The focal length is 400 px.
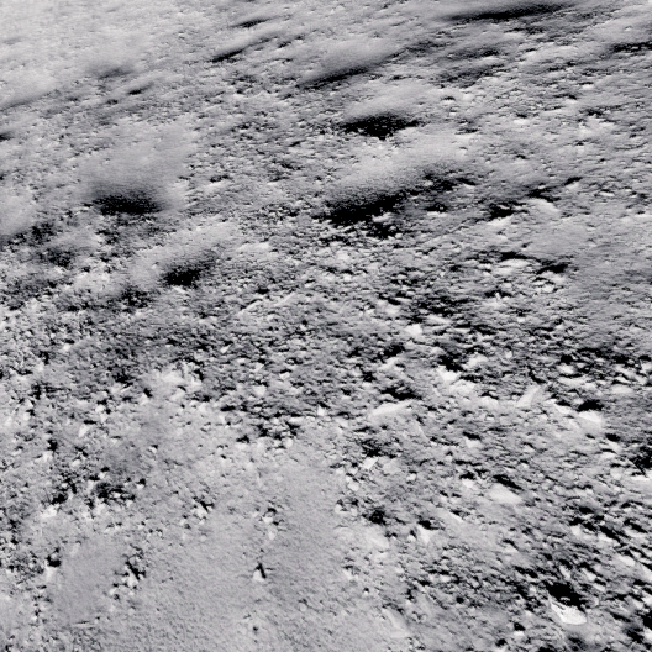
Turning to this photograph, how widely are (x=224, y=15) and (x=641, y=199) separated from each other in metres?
6.99

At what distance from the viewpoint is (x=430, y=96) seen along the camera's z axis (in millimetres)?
3305

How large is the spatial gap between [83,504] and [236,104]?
13.3 feet

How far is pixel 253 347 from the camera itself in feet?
7.48

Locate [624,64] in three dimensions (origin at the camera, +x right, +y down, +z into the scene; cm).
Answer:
(216, -190, 289)

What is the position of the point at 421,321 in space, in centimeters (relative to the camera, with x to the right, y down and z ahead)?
(50, -3, 211)

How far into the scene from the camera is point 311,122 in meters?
3.58

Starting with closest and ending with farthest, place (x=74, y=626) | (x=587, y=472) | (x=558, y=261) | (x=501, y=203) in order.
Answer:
(x=587, y=472), (x=74, y=626), (x=558, y=261), (x=501, y=203)

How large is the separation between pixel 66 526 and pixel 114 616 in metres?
0.53

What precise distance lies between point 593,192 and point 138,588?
301 cm

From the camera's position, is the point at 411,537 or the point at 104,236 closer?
the point at 411,537

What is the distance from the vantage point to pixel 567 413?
1678mm

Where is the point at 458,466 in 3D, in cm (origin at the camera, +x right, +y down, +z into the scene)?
(53, 56, 167)

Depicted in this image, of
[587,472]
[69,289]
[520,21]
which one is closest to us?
[587,472]

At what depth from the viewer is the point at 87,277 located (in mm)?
3048

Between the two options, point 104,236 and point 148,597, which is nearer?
point 148,597

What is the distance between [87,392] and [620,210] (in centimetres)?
322

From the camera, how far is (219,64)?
5.05 m

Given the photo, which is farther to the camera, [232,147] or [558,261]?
[232,147]

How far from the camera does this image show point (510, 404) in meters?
1.76

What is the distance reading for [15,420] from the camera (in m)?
2.40

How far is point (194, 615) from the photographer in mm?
1578

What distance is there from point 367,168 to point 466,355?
5.72 feet
